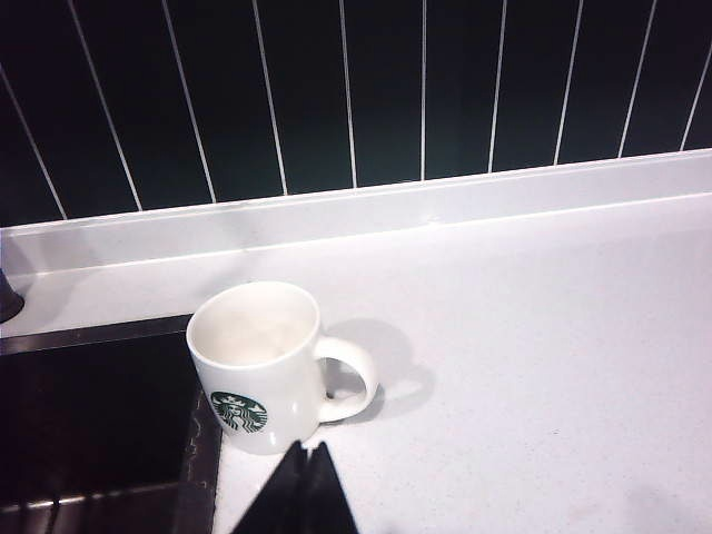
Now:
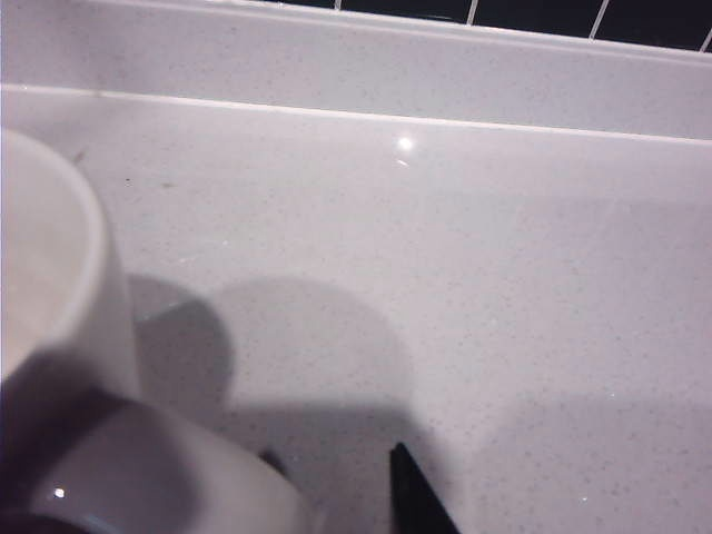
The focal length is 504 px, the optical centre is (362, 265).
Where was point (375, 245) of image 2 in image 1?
[391, 299]
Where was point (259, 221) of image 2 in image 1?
[337, 298]
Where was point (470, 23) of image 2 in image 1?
[423, 180]
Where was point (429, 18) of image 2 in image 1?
[402, 181]
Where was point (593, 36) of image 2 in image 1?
[490, 171]
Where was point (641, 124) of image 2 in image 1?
[532, 208]
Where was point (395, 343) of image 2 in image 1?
[404, 337]
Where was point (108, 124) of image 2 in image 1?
[255, 264]
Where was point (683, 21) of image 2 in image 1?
[539, 153]
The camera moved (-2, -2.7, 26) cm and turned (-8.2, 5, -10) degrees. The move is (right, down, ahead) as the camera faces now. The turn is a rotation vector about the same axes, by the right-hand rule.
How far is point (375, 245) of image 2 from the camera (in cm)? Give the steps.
Same point in image 1: (391, 299)
Lens distortion: small
Corrected for the turn = (391, 299) rotated by (8.2, -5, 10) degrees = (347, 228)
Shift in x = 347 - 375 = -28 px
Pixels from centre = 347 - 362 = -15 px
Depth = (focal length × move right - pixels from centre × move ahead) / shift = (504 × (-2) - (-15) × 26) / (-28) = (-1008 - (-390)) / (-28) = -618 / (-28) = 22.1 cm
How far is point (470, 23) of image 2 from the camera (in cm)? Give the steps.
Same point in image 1: (423, 180)
Lens distortion: small
Corrected for the turn = (423, 180) rotated by (8.2, -5, 10) degrees = (401, 113)
Shift in y = 113 - 23 = 90 px
Pixels from centre = 113 - 265 = -152 px
Depth = (focal length × move down - pixels from centre × move ahead) / shift = (504 × (-2.7) - (-152) × 26) / 90 = (-1360.8 - (-3952)) / 90 = 2591.2 / 90 = 28.8 cm
